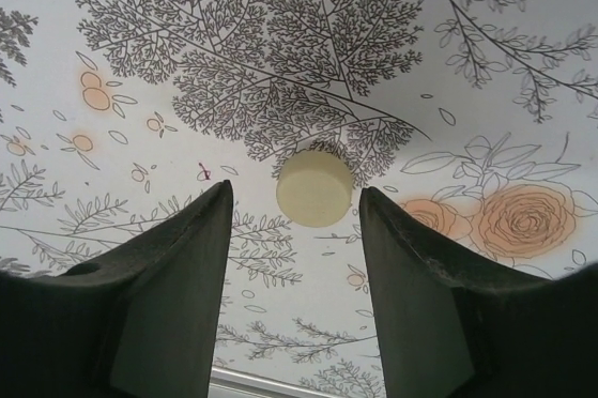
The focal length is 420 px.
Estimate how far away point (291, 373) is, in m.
0.242
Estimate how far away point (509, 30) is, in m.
0.135
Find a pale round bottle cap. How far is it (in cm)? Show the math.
Position in the image: (315, 188)
Endpoints: (308, 225), (322, 142)
Size in pixels = √((322 − 308)² + (225 − 142)²) = 84 px
Real size ≈ 3.3 cm
Distance = focal length × real size ÷ size in pixels = 420 × 3.3 ÷ 84 = 16.5 cm
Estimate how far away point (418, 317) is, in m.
0.075
